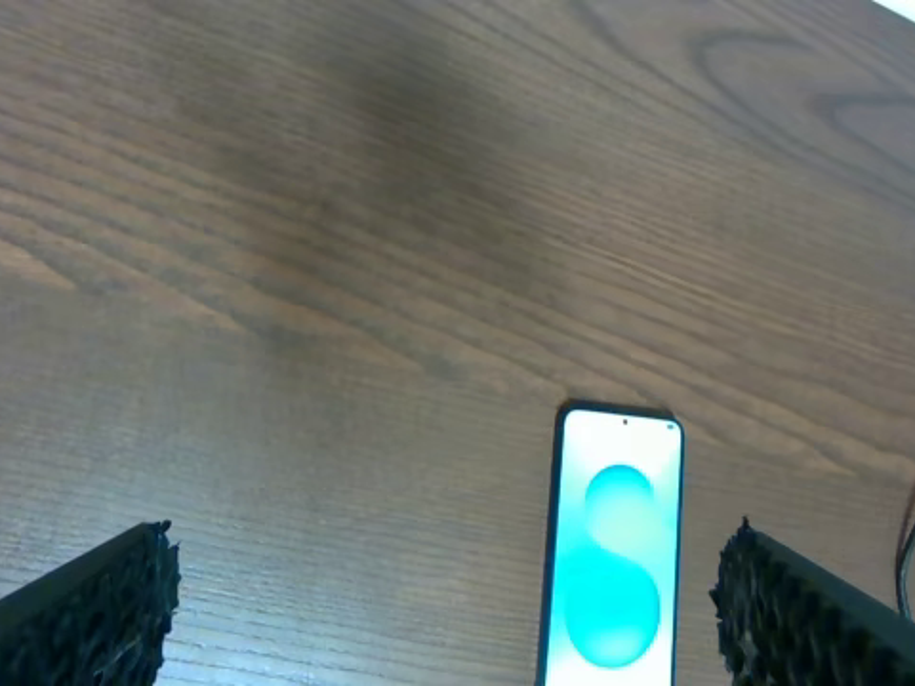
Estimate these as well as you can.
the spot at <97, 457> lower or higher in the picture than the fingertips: higher
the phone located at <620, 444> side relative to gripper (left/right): right
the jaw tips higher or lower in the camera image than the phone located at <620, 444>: lower
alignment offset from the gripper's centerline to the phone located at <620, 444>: right: 9.0 centimetres, down: 12.2 centimetres
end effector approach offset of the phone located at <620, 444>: 20.2 centimetres
